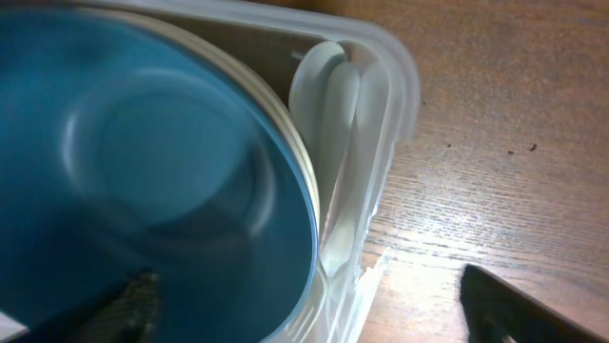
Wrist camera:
The left-right offset of the container at [267, 33] with respect to the end effector is 0.020m to the left.
Relative to the end effector, the bowl at [157, 179] falls on the left.
Along the gripper's pointing direction, the container at [267, 33] lies ahead of the fingertips by 0.116m.
Looking through the camera, the bowl at [157, 179] is about 0.188m away.
